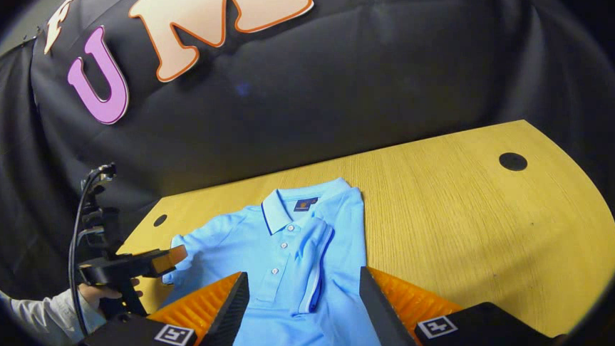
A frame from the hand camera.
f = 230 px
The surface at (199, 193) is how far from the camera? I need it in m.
Roughly 0.568 metres from the viewpoint.
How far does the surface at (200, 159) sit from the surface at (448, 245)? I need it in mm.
They're about 535 millimetres apart.
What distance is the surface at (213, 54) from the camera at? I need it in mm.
Roughly 350 millimetres from the viewpoint.
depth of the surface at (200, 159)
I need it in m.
Maybe 0.511 metres.
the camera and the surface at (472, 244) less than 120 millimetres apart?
No
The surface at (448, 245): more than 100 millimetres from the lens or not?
Yes
